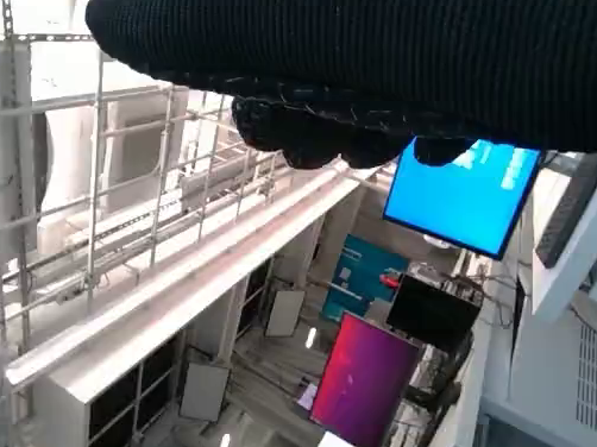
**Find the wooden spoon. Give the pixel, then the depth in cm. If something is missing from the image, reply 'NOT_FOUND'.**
NOT_FOUND

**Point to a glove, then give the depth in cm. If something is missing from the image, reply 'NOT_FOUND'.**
x=408, y=37, 6 cm

